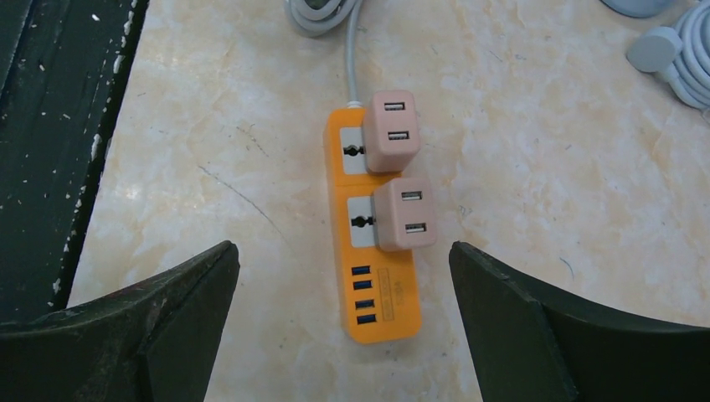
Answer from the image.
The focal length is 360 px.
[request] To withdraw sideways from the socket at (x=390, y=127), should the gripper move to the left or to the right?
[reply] Left.
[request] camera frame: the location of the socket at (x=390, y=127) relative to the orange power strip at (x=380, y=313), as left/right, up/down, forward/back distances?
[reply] Right: 0.4 cm, up: 11.4 cm and back: 2.7 cm.
